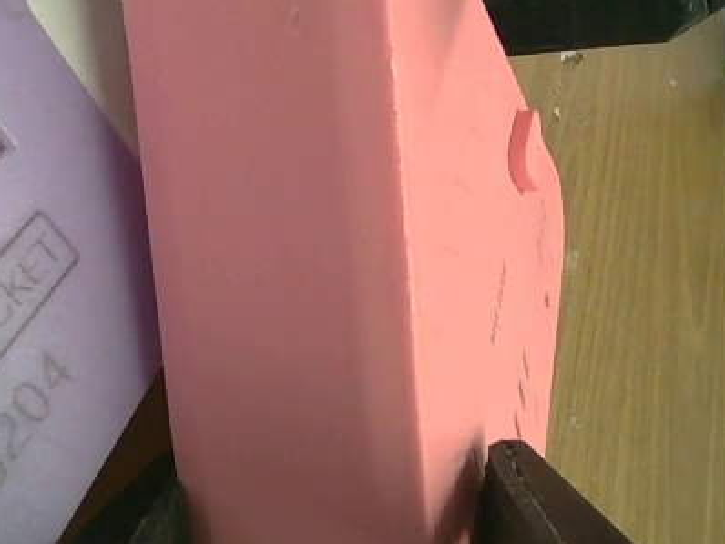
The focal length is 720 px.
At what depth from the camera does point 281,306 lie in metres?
0.07

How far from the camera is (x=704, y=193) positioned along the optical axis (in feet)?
1.13

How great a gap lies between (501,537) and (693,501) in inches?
8.76

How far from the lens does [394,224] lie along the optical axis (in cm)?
7.0

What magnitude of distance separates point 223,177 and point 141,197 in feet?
0.05

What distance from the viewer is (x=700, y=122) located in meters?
0.37

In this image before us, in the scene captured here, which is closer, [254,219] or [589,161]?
[254,219]

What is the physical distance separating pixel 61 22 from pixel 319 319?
0.04 meters

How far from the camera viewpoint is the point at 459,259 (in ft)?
0.29

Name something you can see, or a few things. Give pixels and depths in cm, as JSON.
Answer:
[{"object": "pink block", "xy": [326, 157], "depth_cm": 7.0}]

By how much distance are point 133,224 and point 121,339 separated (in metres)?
0.01

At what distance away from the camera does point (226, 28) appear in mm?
71

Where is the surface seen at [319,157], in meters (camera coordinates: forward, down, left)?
(0.070, -0.011, 0.004)

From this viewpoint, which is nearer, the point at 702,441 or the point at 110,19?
the point at 110,19

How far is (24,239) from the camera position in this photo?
0.07 metres

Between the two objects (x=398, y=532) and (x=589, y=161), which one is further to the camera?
(x=589, y=161)

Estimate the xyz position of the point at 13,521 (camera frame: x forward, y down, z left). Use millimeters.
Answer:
(67, 24, 33)

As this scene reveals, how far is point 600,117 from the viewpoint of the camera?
28.5 cm
